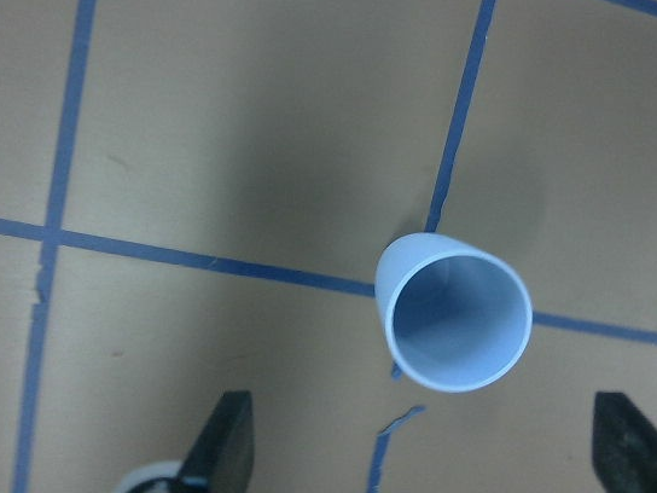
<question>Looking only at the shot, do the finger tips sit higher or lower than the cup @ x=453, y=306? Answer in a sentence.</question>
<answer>In the shot, the finger tips appear lower than the cup @ x=453, y=306.</answer>
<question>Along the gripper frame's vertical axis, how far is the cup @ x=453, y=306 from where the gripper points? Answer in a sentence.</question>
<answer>For the arm to point straight at the cup @ x=453, y=306, its up/down shift in the gripper frame is 4 cm down.</answer>
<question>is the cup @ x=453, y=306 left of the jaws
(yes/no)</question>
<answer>no</answer>
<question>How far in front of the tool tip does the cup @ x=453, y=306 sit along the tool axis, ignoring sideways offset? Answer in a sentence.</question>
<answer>Along the gripper's pointing direction, the cup @ x=453, y=306 lies ahead of the fingertips by 22 cm.</answer>
